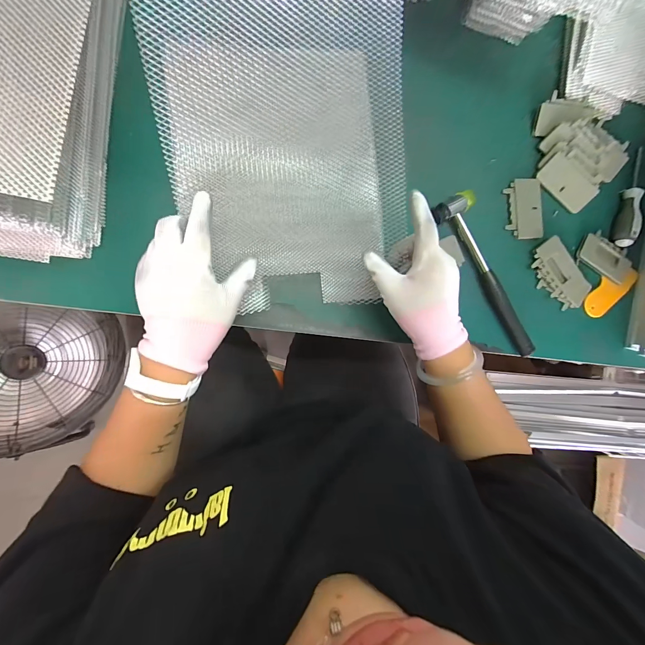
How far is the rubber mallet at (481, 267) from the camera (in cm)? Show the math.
Edge pixels: (454, 194), (521, 356)
Physical size ≈ 24.4 cm
Size in the image = √((521 − 454)² + (356 − 194)²) = 175 px
Focal length ≈ 320 px
Distance = focal length × physical size / size in the image = 320 × 24.4 / 175 = 44.6 cm
